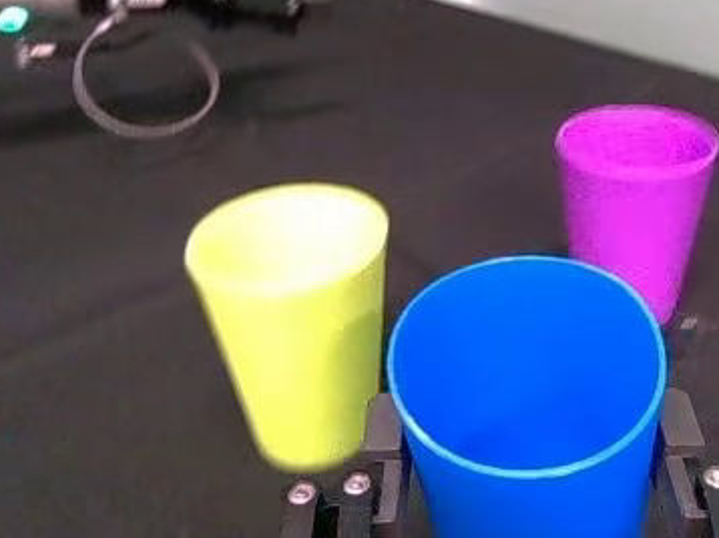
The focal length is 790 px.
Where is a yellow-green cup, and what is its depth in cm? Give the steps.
Location: (286, 257)
Endpoints: (274, 463), (289, 185)
Size in pixels = √((289 − 274)² + (463 − 185)²) = 278 px
Real size ≈ 9.7 cm
Distance from the camera = focal length × real size / size in pixels = 790 × 9.7 / 278 = 27.6 cm
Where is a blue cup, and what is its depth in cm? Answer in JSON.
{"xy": [527, 368], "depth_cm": 19.6}
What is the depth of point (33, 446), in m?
0.283
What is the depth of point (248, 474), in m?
0.270
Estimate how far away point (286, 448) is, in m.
0.266
